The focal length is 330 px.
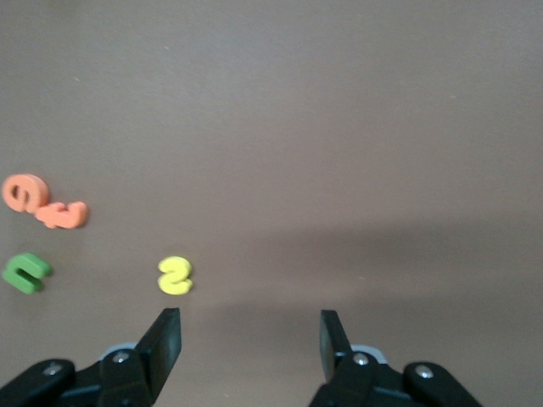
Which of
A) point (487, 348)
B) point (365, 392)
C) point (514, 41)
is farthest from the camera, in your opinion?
point (487, 348)

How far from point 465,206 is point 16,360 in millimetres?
342

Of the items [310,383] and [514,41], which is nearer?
[514,41]

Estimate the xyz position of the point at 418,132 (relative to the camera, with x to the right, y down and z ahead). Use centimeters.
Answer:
(9.1, -4.6, 20.6)

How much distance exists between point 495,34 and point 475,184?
0.297ft

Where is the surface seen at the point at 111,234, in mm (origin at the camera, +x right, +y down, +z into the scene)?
(-113, 21, 228)

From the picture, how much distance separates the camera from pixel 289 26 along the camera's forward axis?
0.662 ft

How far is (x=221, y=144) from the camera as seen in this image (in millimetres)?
215

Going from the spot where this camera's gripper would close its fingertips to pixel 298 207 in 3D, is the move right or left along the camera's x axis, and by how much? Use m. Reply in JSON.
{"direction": "right", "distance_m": 0.027}

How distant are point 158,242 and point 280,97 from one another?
0.127 m

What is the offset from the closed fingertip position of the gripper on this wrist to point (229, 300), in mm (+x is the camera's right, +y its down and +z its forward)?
(-20, 7, 66)

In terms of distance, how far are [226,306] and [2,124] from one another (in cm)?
19.7

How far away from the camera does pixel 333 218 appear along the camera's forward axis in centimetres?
21.7

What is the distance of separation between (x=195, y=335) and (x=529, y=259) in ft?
0.762

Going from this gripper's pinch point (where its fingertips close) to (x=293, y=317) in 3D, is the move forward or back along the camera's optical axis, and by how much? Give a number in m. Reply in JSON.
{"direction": "forward", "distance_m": 0.065}

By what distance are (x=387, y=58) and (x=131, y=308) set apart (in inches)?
9.49

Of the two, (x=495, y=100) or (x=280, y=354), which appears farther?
(x=280, y=354)

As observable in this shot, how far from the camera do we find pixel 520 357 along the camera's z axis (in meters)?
0.222

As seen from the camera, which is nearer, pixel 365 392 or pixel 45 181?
pixel 365 392

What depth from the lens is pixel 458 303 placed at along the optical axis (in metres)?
0.220

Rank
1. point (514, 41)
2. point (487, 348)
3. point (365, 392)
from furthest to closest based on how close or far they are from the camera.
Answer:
point (487, 348), point (514, 41), point (365, 392)

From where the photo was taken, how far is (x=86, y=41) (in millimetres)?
211

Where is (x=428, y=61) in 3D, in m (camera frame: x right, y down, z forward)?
(0.095, -0.088, 0.200)

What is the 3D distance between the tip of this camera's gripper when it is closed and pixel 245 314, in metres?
0.069

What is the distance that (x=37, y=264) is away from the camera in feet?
0.750

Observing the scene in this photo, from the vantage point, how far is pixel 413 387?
0.098 metres

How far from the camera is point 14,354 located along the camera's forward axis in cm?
24.7
